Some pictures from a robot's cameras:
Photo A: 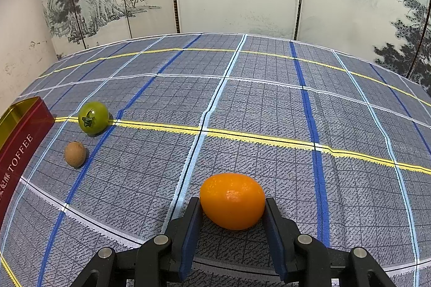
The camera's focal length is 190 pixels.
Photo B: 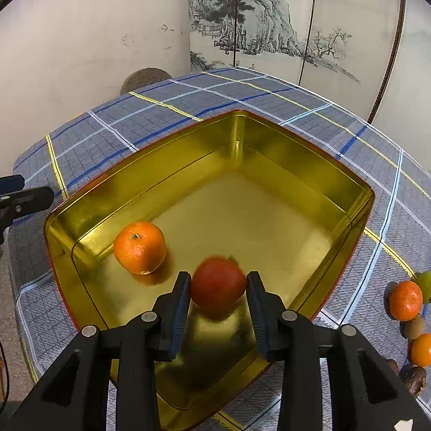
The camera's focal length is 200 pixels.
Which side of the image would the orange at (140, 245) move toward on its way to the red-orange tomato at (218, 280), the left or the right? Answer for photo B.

Right

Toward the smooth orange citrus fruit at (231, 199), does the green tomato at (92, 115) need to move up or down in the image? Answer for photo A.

Down

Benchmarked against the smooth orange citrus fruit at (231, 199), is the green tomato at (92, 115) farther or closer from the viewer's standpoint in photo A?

Farther

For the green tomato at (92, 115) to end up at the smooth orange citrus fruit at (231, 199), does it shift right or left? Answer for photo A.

Right

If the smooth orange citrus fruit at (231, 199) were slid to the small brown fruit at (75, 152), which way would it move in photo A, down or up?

Up

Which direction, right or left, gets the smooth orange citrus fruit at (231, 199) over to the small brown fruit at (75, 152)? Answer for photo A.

Left

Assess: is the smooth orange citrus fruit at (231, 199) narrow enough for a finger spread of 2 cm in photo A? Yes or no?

No

